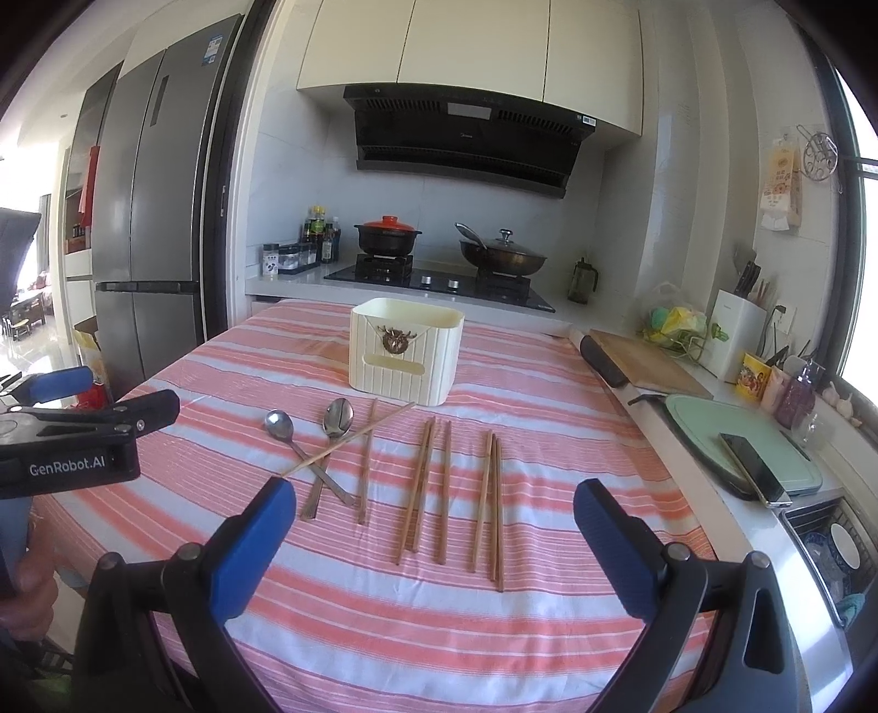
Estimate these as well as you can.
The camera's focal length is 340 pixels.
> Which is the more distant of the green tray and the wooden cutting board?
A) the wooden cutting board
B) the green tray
A) the wooden cutting board
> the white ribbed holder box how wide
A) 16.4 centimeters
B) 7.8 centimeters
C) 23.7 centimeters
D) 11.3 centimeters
A) 16.4 centimeters
